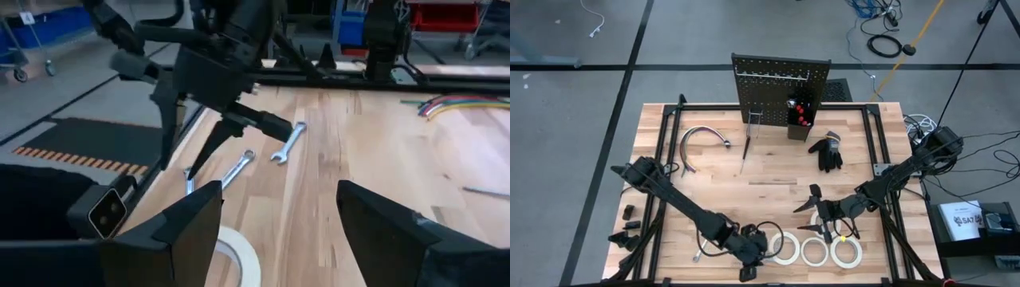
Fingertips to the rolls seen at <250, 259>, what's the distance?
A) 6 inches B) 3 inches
A)
